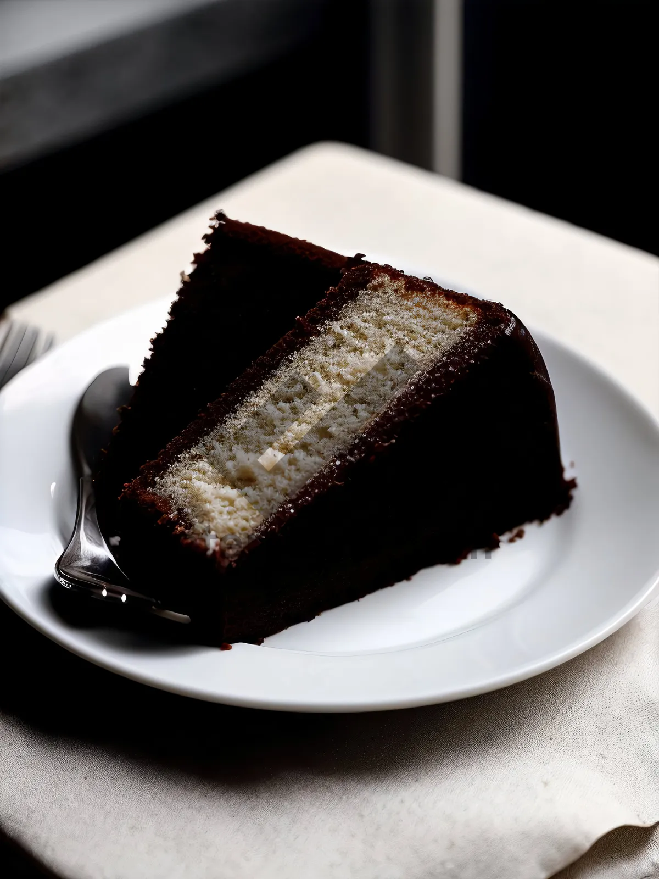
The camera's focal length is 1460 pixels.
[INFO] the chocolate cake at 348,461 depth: 12.6 inches
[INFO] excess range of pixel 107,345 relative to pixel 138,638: 3.3 inches
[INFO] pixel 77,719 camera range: 11.7 inches
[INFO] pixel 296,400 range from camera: 13.3 inches
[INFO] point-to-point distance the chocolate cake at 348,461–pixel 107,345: 3.6 inches
